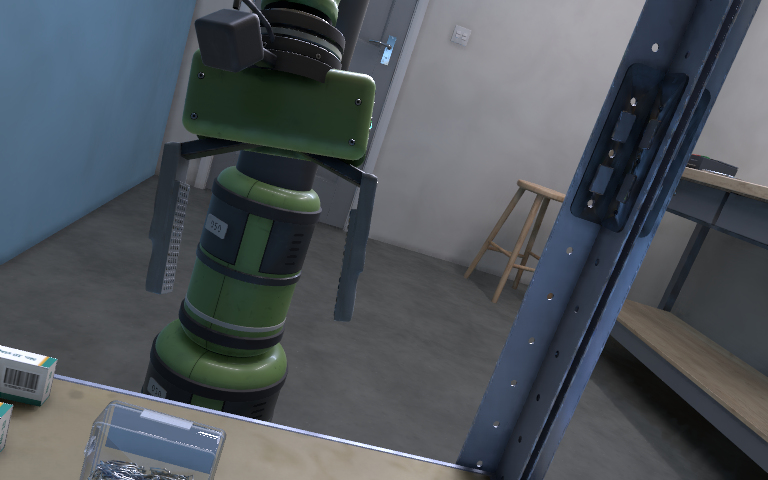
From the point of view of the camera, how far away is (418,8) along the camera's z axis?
301.2 centimetres

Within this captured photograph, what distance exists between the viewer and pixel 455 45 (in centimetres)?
309.3

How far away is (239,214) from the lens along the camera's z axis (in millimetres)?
778

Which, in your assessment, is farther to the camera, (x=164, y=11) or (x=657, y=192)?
(x=164, y=11)

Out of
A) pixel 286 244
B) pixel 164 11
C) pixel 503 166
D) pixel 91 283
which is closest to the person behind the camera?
pixel 286 244

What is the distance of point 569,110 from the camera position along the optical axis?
325.4 centimetres

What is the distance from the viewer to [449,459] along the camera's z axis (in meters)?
1.412

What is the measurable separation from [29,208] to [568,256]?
1.706 meters

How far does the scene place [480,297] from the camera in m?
2.896

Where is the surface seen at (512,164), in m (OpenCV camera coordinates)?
(0.731, -0.430, 3.302)

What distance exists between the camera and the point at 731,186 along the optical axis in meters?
1.878

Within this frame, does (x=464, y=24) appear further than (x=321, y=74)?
Yes

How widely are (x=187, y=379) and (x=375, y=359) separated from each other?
105.1cm

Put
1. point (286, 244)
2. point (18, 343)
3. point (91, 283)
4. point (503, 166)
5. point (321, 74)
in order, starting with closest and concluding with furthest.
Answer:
point (321, 74)
point (286, 244)
point (18, 343)
point (91, 283)
point (503, 166)

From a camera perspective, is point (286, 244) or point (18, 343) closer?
point (286, 244)

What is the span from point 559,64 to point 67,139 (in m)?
2.469

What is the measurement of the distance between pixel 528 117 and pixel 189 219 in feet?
6.213

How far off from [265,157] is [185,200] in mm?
423

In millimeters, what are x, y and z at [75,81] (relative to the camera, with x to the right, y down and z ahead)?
(-923, -474, 1737)

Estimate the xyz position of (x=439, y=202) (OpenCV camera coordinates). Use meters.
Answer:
(0.317, -0.214, 3.315)

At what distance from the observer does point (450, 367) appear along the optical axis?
6.380 ft

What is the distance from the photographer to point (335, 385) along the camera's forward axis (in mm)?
1574

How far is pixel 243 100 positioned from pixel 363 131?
73 millimetres
